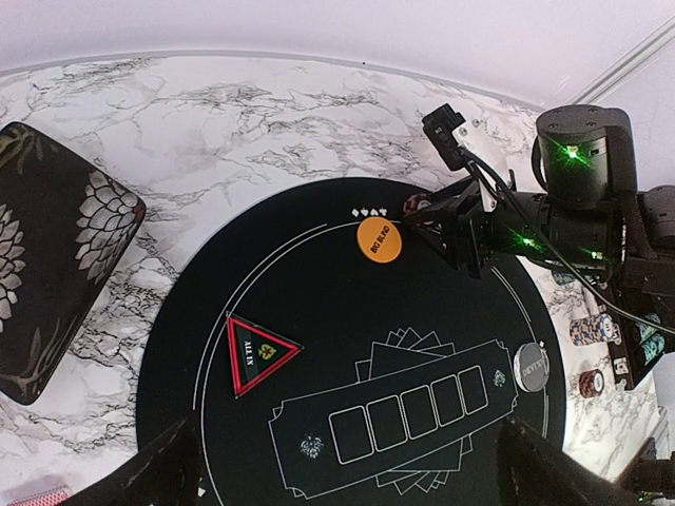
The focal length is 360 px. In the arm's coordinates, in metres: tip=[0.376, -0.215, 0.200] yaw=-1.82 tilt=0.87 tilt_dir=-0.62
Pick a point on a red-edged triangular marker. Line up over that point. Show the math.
Red-edged triangular marker: pixel (258, 350)
Where the gripper would land: (252, 409)
Gap right in the picture: about 0.004 m
Gap up in the picture: about 0.048 m
Picture right, in the arm's axes = (cos(yaw), sin(yaw)) = (cos(-1.82), sin(-1.82)) = (-0.247, -0.969)
Picture up, in the arm's axes = (-sin(yaw), cos(yaw)) = (0.969, -0.247)
Move = gap right * picture right + gap up * picture up = 0.004 * (-0.247, -0.969) + 0.048 * (0.969, -0.247) = (0.046, -0.016) m
New position = tip + move = (0.376, -0.215) + (0.046, -0.016) = (0.422, -0.231) m
Length of the move = sqrt(0.046^2 + (-0.016)^2) = 0.049 m
Lined up before the move (within 0.02 m)? 0.049 >= 0.02, so no
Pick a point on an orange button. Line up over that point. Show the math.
Orange button: pixel (378, 237)
Where the gripper would land: (252, 409)
Gap right in the picture: about 0.115 m
Gap up in the picture: about 0.162 m
Picture right, in the arm's axes = (cos(yaw), sin(yaw)) = (cos(-1.82), sin(-1.82)) = (-0.247, -0.969)
Picture up, in the arm's axes = (-sin(yaw), cos(yaw)) = (0.969, -0.247)
Move = gap right * picture right + gap up * picture up = 0.115 * (-0.247, -0.969) + 0.162 * (0.969, -0.247) = (0.129, -0.151) m
New position = tip + move = (0.376, -0.215) + (0.129, -0.151) = (0.505, -0.366) m
Length of the move = sqrt(0.129^2 + (-0.151)^2) = 0.199 m
Lined up before the move (within 0.02 m)? 0.199 >= 0.02, so no
